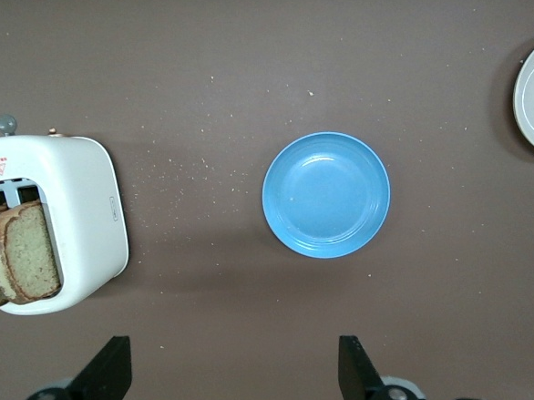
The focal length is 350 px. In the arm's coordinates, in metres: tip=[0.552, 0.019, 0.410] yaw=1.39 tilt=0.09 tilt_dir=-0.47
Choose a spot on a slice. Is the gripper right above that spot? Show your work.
Slice: pixel (16, 237)
Where the gripper would land: (258, 202)
Offset right in the picture ≈ -0.252 m
Offset up in the picture ≈ 0.001 m
Picture right, in the arm's axes = (cos(yaw), sin(yaw)) = (cos(1.39), sin(1.39)) = (0.180, 0.984)
Picture up, in the arm's axes = (-sin(yaw), cos(yaw)) = (-0.984, 0.180)
Move = offset right × picture right + offset up × picture up = -0.252 × (0.180, 0.984) + 0.001 × (-0.984, 0.180) = (-0.046, -0.248) m
Goal = tip + move = (0.552, 0.019) + (-0.046, -0.248) = (0.506, -0.229) m
Length of the move = √((-0.046)² + (-0.248)²) = 0.252 m
Lined up (within 0.02 m)? 0.252 ≥ 0.02, so no
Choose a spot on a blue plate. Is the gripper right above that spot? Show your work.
Blue plate: pixel (326, 189)
Where the gripper would land: (258, 202)
Offset right in the picture ≈ 0.109 m
Offset up in the picture ≈ 0.020 m
Picture right, in the arm's axes = (cos(yaw), sin(yaw)) = (cos(1.39), sin(1.39)) = (0.180, 0.984)
Picture up, in the arm's axes = (-sin(yaw), cos(yaw)) = (-0.984, 0.180)
Move = offset right × picture right + offset up × picture up = 0.109 × (0.180, 0.984) + 0.020 × (-0.984, 0.180) = (0.000, 0.111) m
Goal = tip + move = (0.552, 0.019) + (0.000, 0.111) = (0.552, 0.130) m
Length of the move = √(0.000² + 0.111²) = 0.111 m
Lined up (within 0.02 m)? 0.111 ≥ 0.02, so no
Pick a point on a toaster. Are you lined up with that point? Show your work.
Toaster: pixel (13, 169)
Where the gripper would land: (258, 202)
Offset right in the picture ≈ -0.281 m
Offset up in the picture ≈ 0.070 m
Picture right, in the arm's axes = (cos(yaw), sin(yaw)) = (cos(1.39), sin(1.39)) = (0.180, 0.984)
Picture up, in the arm's axes = (-sin(yaw), cos(yaw)) = (-0.984, 0.180)
Move = offset right × picture right + offset up × picture up = -0.281 × (0.180, 0.984) + 0.070 × (-0.984, 0.180) = (-0.119, -0.264) m
Goal = tip + move = (0.552, 0.019) + (-0.119, -0.264) = (0.433, -0.245) m
Length of the move = √((-0.119)² + (-0.264)²) = 0.290 m
Lined up (within 0.02 m)? 0.290 ≥ 0.02, so no
